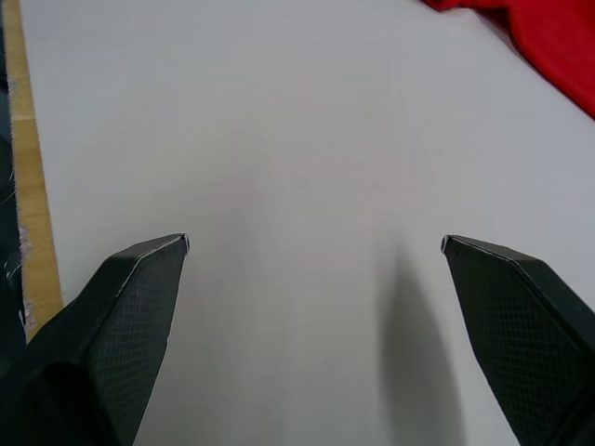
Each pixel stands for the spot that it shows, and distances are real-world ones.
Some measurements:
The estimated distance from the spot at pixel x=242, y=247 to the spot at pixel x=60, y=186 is 60 mm.
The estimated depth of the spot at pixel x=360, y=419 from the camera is 92 mm.
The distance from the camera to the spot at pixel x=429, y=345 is 105 mm.
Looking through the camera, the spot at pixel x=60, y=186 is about 113 mm away.
